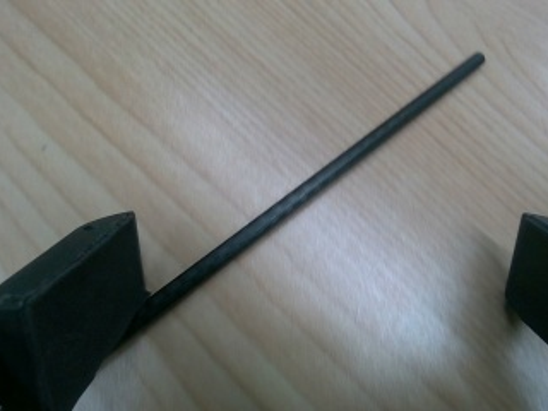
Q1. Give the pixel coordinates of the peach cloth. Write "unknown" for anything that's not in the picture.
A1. unknown

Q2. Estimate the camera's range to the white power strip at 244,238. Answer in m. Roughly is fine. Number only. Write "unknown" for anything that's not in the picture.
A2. unknown

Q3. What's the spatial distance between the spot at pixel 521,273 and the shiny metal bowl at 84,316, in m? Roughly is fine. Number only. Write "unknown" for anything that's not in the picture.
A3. unknown

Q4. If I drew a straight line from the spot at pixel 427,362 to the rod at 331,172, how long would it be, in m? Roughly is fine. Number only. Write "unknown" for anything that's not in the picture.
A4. 0.05

